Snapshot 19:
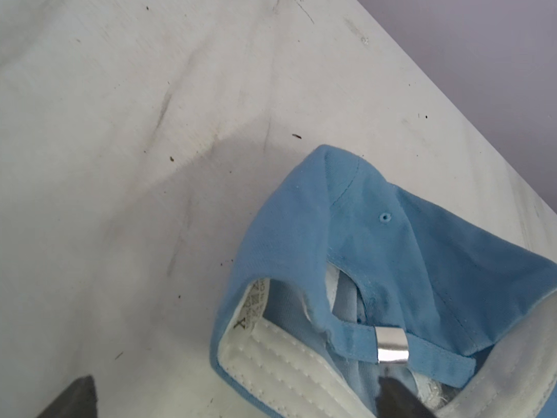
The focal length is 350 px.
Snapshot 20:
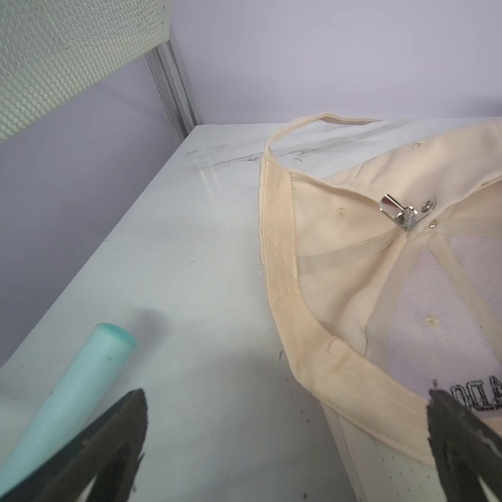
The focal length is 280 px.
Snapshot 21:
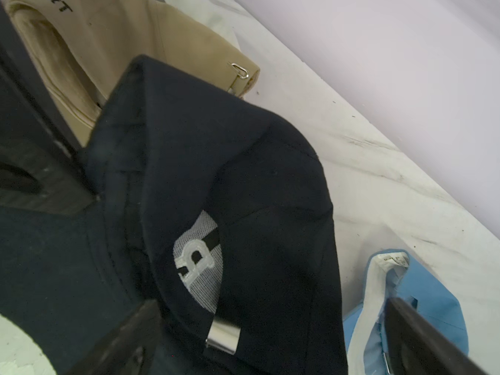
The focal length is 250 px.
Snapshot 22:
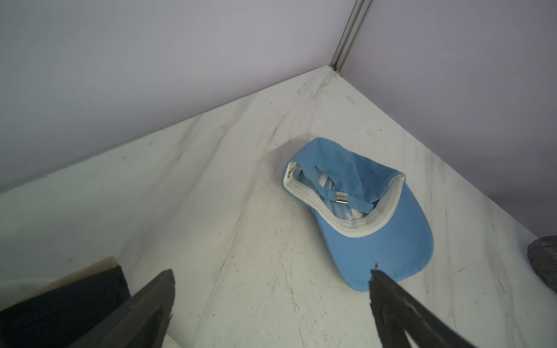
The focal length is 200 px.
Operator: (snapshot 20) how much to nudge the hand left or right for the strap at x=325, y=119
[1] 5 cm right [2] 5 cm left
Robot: 1
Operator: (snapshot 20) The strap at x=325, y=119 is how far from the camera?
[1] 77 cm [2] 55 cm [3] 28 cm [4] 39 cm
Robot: 4
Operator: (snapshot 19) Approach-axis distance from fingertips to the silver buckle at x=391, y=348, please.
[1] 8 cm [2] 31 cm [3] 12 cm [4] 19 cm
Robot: 1
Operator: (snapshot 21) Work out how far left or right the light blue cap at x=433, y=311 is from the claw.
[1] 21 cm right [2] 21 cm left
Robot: 1
